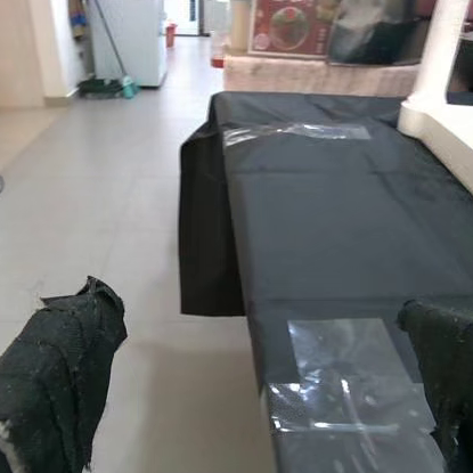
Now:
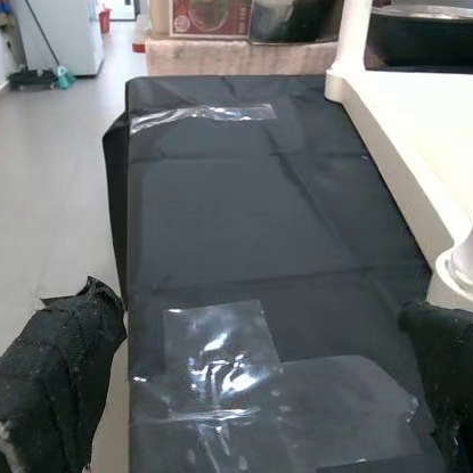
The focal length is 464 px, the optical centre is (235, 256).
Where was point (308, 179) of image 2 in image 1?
[410, 201]
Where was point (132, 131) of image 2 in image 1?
[227, 143]
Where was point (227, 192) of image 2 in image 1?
[331, 208]
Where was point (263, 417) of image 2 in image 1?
[405, 436]
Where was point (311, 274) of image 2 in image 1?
[430, 296]
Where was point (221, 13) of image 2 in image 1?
[301, 32]
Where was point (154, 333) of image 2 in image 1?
[282, 341]
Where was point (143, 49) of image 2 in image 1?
[221, 65]
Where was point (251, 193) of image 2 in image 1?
[355, 211]
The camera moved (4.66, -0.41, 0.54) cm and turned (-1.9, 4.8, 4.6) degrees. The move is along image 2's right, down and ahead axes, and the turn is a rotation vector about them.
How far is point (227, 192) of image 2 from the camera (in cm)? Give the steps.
Same point in image 1: (331, 208)
Lens distortion: small
Without the rotation = (331, 208) rotated by (1.9, -4.8, -4.6) degrees = (287, 187)
Shift in x = 287 - 227 = 60 px
Pixels from centre = 287 - 235 = 52 px
Depth = (focal length * move right - pixels from centre * move ahead) / shift = (464 * 4.66 - 52 * 0.54) / 60 = (2162.24 - 28.08) / 60 = 2134.16 / 60 = 35.6 cm
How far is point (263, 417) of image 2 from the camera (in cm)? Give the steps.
Same point in image 1: (405, 436)
Lens distortion: small
Without the rotation = (405, 436) rotated by (1.9, -4.8, -4.6) degrees = (373, 402)
Shift in x = 373 - 263 = 110 px
Pixels from centre = 373 - 235 = 138 px
Depth = (focal length * move right - pixels from centre * move ahead) / shift = (464 * 4.66 - 138 * 0.54) / 110 = (2162.24 - 74.52) / 110 = 2087.72 / 110 = 19.0 cm
